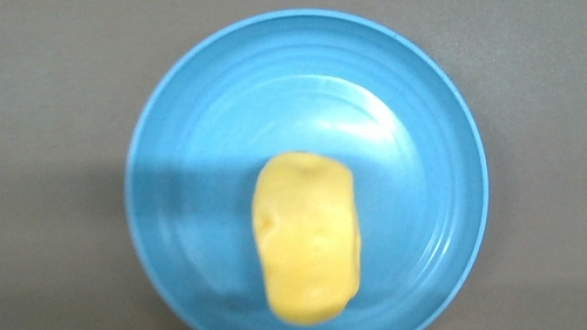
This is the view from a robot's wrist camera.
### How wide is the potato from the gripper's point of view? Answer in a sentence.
Width-wise, the potato comes in at 5.2 centimetres.

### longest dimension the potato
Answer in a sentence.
The actual length of the potato is close to 8.8 centimetres.

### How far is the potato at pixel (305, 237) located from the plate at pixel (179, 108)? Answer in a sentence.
The estimated distance from the plate to the potato is 10.3 centimetres.

